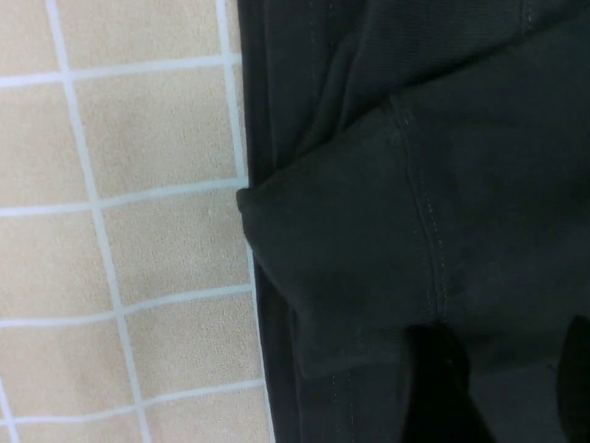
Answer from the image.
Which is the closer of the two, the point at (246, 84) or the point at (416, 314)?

The point at (246, 84), by the look of it.

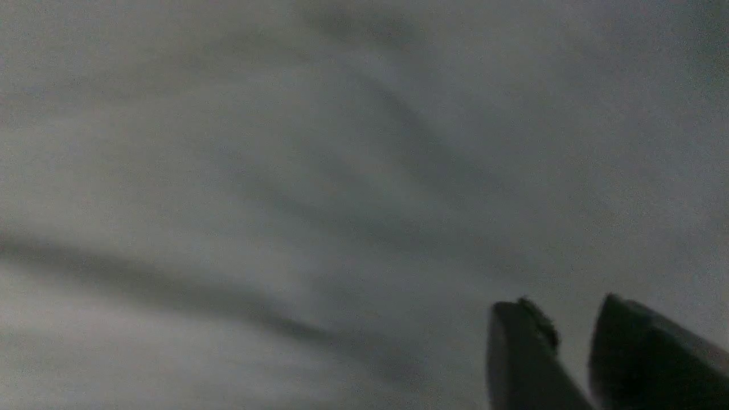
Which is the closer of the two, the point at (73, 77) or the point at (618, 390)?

The point at (618, 390), by the look of it.

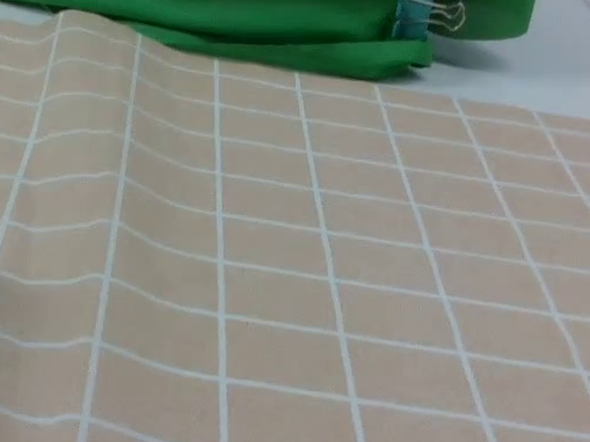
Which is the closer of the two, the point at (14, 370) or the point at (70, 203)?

The point at (14, 370), by the look of it.

